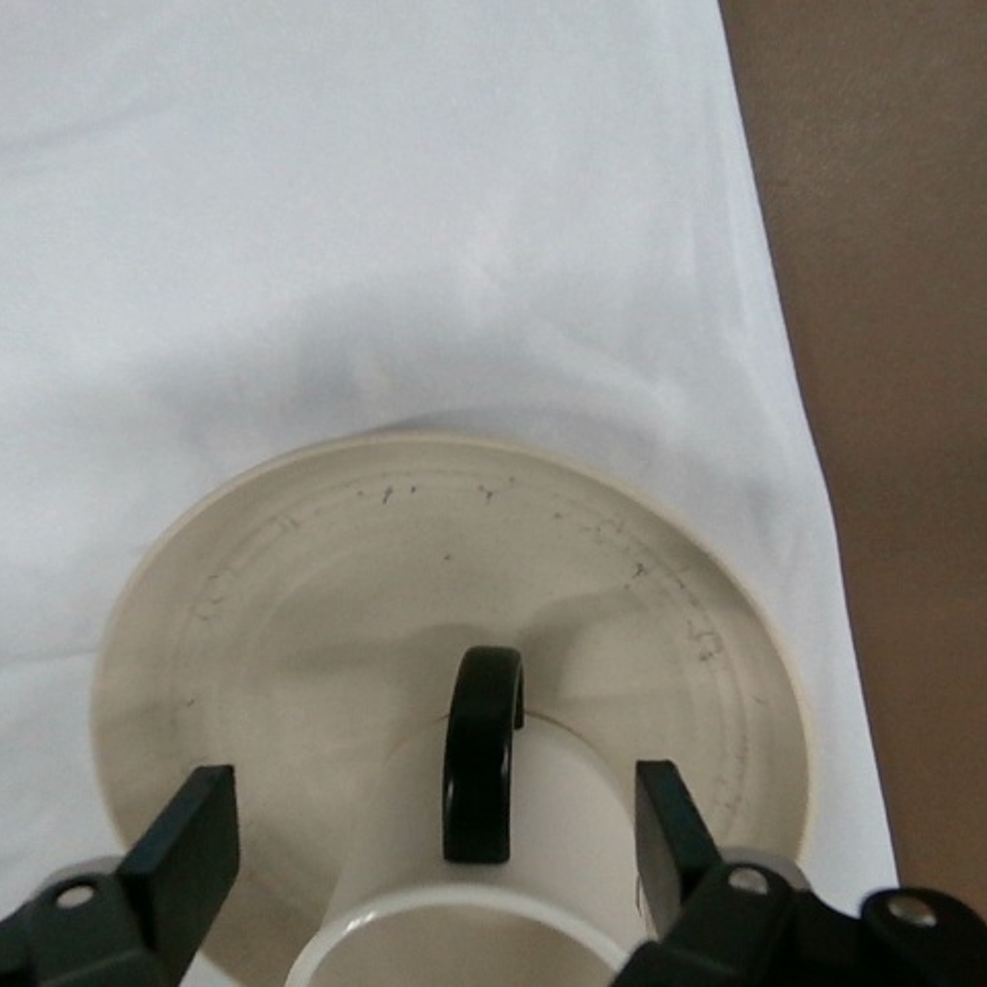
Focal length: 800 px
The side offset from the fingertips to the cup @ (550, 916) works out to 25 millimetres to the right.
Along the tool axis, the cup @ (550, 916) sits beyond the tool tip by 17 millimetres.
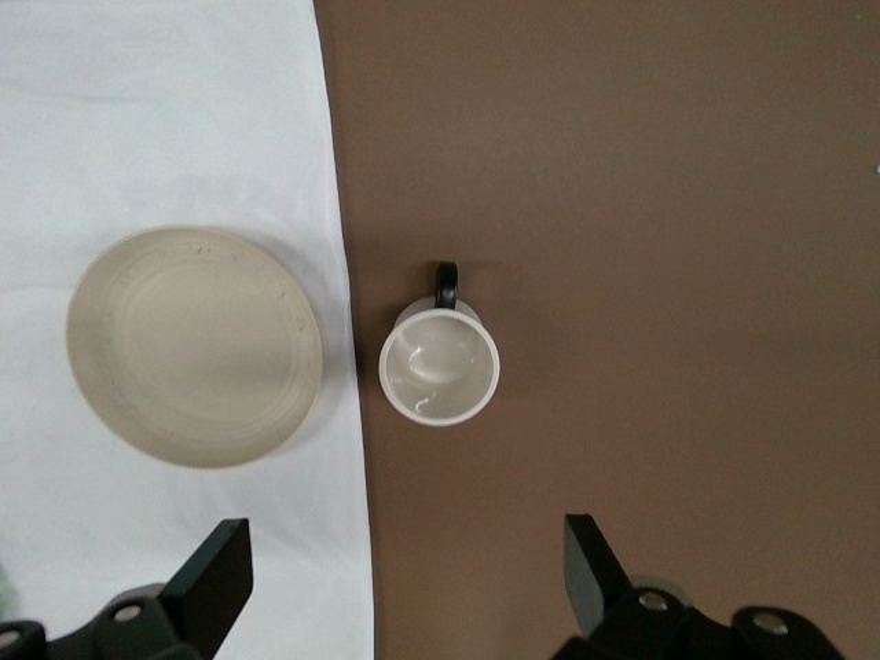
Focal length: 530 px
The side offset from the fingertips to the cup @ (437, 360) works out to 9 millimetres to the right.
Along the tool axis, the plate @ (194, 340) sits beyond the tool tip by 334 millimetres.
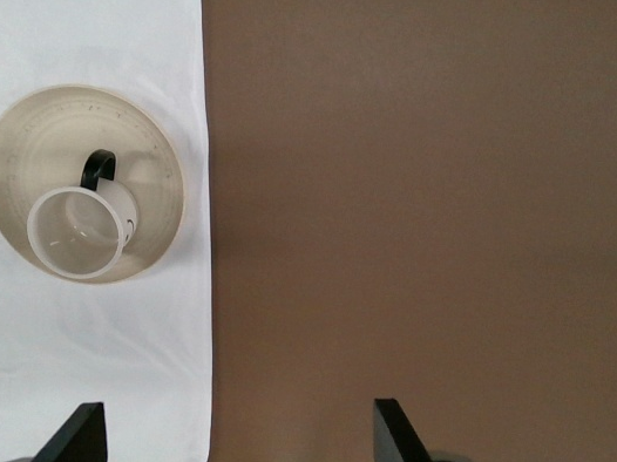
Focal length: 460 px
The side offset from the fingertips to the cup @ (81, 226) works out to 211 millimetres to the left.
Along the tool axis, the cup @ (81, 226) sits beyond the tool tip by 386 millimetres.
